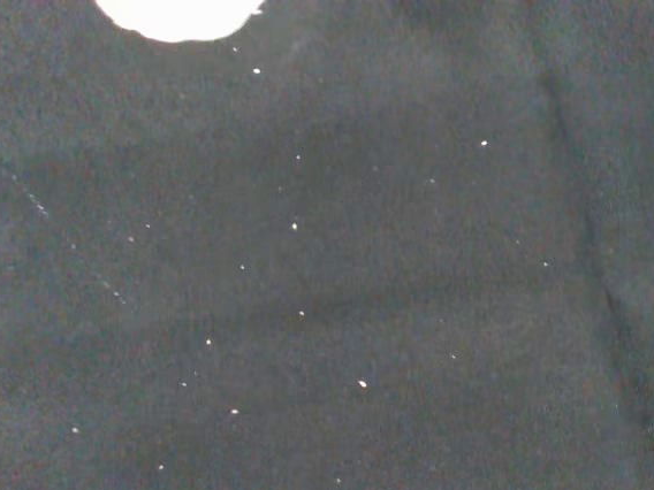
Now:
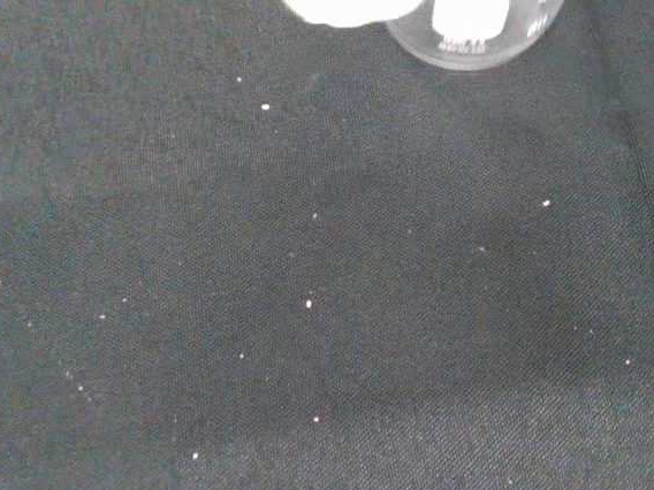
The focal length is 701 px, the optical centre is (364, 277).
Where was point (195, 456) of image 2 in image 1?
[208, 342]
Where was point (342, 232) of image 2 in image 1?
[320, 170]
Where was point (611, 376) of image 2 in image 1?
[533, 275]
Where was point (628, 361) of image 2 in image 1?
[546, 264]
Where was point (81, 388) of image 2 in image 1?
[116, 294]
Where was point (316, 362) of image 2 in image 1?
[301, 271]
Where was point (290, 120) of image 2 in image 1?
[277, 81]
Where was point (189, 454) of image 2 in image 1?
[203, 341]
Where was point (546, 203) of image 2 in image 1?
[484, 142]
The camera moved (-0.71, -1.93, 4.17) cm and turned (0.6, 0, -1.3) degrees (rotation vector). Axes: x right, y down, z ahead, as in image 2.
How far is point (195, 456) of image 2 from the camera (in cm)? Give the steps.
Match in image 1: (208, 342)
Lens distortion: small
Corrected for the turn = (208, 342) rotated by (-0.6, 0, 1.3) degrees = (206, 346)
Parallax in y = 346 - 456 = -110 px
Pixels from centre = 346 - 277 = 69 px
Depth = (focal length * move down - pixels from centre * move ahead) / parallax = (701 * (-1.93) - 69 * 4.17) / (-110) = (-1352.93 - 287.73) / (-110) = -1640.66 / (-110) = 14.9 cm
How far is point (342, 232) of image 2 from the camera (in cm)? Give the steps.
Match in image 1: (320, 170)
Lens distortion: small
Corrected for the turn = (320, 170) rotated by (-0.6, 0, 1.3) degrees = (322, 177)
Parallax in y = 177 - 232 = -55 px
Pixels from centre = 177 - 277 = -100 px
Depth = (focal length * move down - pixels from centre * move ahead) / parallax = (701 * (-1.93) - (-100) * 4.17) / (-55) = (-1352.93 - (-417)) / (-55) = -935.93 / (-55) = 17.0 cm
